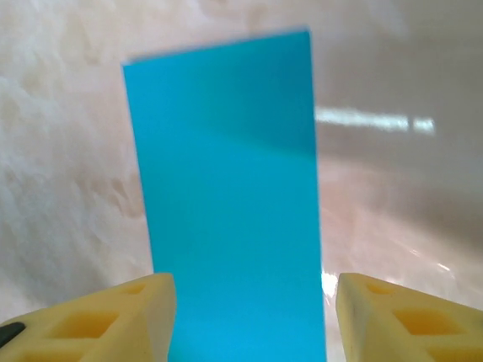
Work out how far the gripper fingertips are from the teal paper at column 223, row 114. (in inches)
The straight-line distance between the gripper tips and the teal paper at column 223, row 114 is 3.0 inches.

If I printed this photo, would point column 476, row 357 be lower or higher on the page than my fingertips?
In the photo, point column 476, row 357 appears lower than the fingertips.

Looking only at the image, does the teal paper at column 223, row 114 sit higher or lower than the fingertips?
In the image, the teal paper at column 223, row 114 appears higher than the fingertips.

